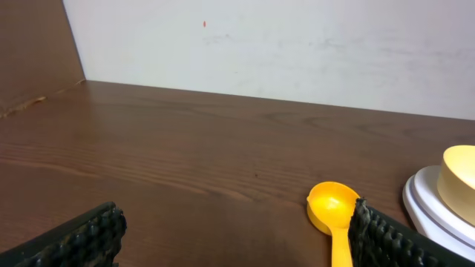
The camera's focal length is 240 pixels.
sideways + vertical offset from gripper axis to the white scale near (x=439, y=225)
It's 224mm right and 136mm down.
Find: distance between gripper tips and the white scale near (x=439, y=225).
Looks like 290mm.
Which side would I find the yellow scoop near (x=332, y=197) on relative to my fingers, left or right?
That's right.
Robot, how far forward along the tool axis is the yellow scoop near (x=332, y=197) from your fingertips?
Still 184mm.
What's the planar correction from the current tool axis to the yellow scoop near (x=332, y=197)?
Go 126mm right and 149mm down.
